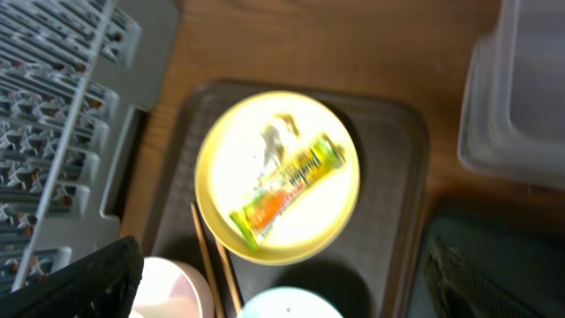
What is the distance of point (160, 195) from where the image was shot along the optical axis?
369mm

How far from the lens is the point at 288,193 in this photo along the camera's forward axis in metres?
0.312

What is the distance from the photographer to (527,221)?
0.254 m

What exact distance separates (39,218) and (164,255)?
0.134 metres

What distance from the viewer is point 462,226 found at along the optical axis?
0.266 m

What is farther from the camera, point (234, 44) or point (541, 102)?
point (234, 44)

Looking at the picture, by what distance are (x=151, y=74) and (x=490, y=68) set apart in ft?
1.328

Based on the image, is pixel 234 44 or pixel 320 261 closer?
pixel 320 261

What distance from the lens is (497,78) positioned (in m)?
0.194

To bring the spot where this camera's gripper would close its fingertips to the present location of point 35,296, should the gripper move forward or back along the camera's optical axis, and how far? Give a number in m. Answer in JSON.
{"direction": "back", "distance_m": 0.035}

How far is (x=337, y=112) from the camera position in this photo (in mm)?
323

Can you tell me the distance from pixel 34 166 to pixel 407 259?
525 millimetres

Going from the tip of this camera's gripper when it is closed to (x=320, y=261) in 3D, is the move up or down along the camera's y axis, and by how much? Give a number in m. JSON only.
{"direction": "down", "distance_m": 0.072}

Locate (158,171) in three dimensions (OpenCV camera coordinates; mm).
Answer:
(-162, 19, 380)

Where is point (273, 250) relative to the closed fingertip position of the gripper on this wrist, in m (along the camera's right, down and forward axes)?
(-0.007, 0.064, 0.211)

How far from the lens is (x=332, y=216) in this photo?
0.968ft

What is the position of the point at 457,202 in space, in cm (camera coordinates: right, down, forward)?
(17.0, 4.3, 27.3)

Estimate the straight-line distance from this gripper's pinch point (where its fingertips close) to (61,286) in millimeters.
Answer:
58

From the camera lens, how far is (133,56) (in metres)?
0.367

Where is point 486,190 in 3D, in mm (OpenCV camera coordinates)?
(195, 31, 268)

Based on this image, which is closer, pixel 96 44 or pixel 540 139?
pixel 540 139

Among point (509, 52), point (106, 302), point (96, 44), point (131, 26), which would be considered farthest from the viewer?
point (131, 26)

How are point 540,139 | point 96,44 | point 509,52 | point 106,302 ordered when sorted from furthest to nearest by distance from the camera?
point 96,44 > point 540,139 > point 509,52 > point 106,302

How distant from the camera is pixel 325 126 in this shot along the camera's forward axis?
0.312 m

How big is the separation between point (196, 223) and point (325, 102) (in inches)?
8.23

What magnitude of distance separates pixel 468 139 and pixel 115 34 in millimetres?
411

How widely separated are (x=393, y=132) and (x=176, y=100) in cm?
28.7
